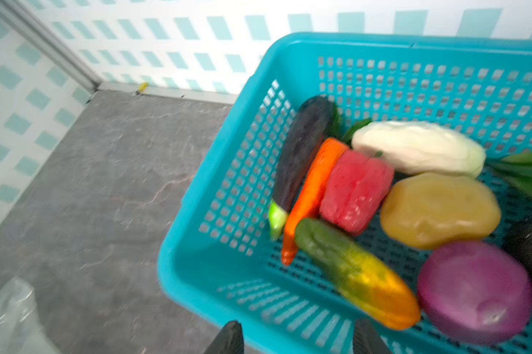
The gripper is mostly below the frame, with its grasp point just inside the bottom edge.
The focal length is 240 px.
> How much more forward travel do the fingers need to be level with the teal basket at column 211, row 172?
About 137 mm.
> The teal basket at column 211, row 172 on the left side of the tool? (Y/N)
Y.
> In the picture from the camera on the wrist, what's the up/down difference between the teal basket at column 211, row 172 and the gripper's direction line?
13 mm up.
